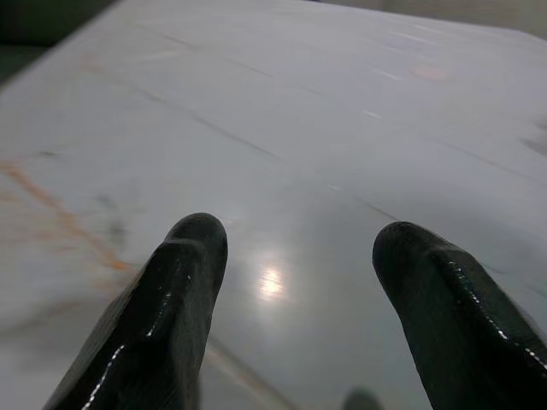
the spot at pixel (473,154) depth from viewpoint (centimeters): 26
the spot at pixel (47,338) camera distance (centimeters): 11
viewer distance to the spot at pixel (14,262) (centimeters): 13
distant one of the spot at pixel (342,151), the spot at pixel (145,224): spot at pixel (342,151)
